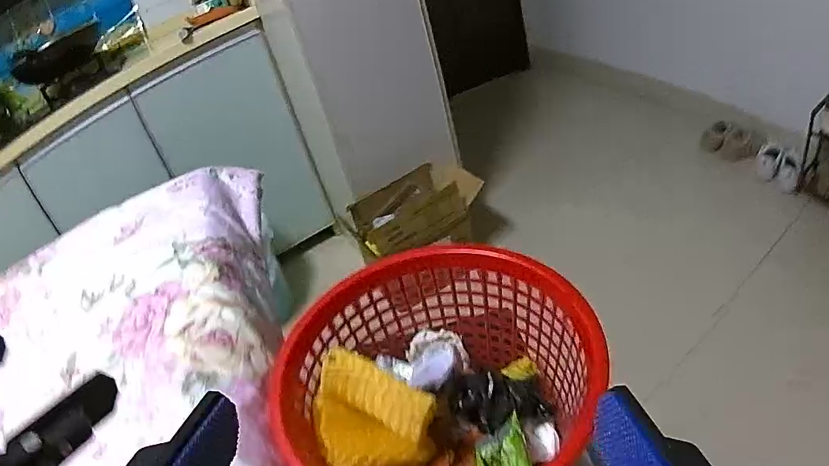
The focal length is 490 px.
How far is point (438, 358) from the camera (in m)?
0.332
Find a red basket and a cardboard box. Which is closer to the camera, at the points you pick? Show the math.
Red basket: at (506, 302), depth ≈ 35.7 cm
Cardboard box: at (418, 210), depth ≈ 114.7 cm
Compare the depths: 35.7 < 114.7
Answer: red basket
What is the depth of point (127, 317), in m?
0.357
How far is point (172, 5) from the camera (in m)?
1.363
